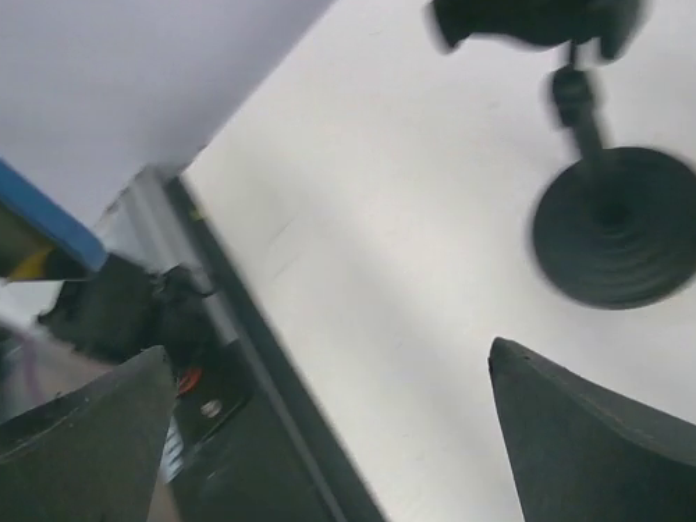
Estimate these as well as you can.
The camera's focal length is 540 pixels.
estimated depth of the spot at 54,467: 8.4 cm
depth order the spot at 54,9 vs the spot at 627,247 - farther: the spot at 54,9
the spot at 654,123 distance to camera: 37.7 cm
